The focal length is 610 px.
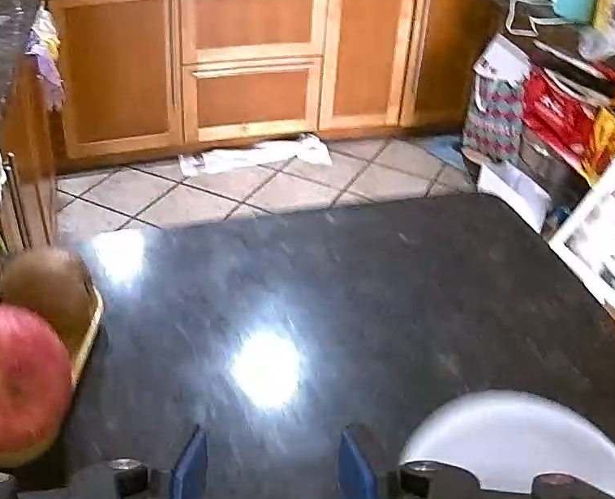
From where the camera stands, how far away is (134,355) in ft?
1.20

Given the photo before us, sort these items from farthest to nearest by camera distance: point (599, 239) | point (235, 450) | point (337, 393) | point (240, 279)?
1. point (599, 239)
2. point (240, 279)
3. point (337, 393)
4. point (235, 450)

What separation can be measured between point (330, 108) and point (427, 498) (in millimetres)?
2601

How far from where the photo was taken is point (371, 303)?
16.69 inches

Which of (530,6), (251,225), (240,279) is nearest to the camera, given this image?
(240,279)

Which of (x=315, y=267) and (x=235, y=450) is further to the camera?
(x=315, y=267)

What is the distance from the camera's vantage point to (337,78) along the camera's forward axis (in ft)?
8.26

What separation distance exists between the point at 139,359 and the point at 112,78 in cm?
208.2

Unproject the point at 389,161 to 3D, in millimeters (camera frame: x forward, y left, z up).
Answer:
(2628, -358, 388)

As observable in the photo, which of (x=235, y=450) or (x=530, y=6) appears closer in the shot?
(x=235, y=450)

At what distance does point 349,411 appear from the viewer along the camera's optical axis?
34.6cm

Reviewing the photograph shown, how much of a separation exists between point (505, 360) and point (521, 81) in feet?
6.71

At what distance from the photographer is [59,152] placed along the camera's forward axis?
7.548ft

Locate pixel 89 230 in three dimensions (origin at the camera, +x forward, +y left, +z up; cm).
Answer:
(206.5, 77.4, 7.6)

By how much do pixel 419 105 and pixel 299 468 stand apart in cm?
259.1

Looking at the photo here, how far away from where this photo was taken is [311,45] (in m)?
2.39

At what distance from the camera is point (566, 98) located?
6.085ft

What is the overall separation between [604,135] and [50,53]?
1.70 metres

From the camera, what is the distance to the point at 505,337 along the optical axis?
16.00 inches

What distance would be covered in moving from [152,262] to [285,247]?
0.10m

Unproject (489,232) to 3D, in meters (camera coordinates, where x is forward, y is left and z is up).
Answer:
(0.509, -0.158, 0.017)

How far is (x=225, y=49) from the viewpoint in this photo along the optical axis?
228.1cm
